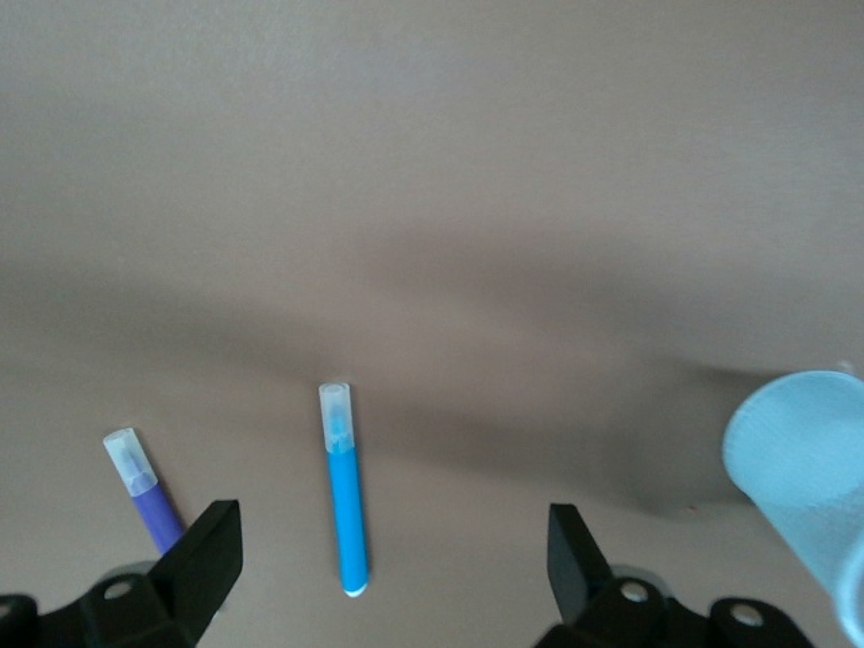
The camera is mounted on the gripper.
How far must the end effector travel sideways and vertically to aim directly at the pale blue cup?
Right by 6.6 in; up by 0.1 in

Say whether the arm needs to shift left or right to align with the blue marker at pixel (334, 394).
Left

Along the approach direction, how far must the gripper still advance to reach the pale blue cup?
2.4 in

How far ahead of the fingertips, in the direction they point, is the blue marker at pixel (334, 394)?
4.3 in

